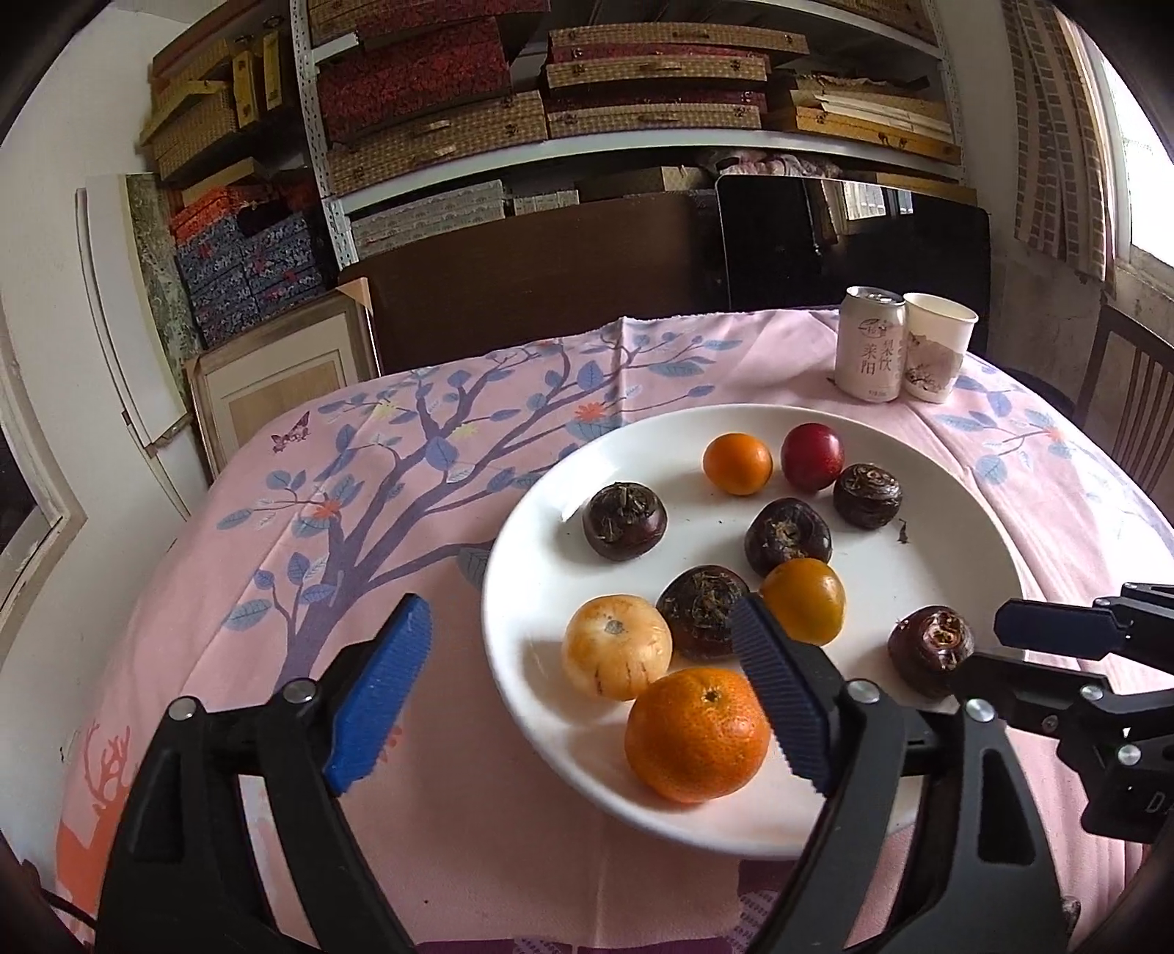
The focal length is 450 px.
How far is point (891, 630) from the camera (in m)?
0.161
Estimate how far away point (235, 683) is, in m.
0.185
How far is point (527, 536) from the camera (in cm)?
21.9
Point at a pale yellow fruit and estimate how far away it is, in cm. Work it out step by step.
Location: (617, 643)
Edges: (564, 636), (671, 657)
Apparent span = √((671 − 564)² + (657 − 636)²) = 109 px
True span ≈ 3.9 cm
Distance = focal length × true span ÷ apparent span = 450 × 3.9 ÷ 109 = 16.1 cm
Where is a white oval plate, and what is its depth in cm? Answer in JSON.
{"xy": [955, 561], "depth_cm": 16.9}
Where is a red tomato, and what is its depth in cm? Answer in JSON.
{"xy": [813, 452], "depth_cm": 22.5}
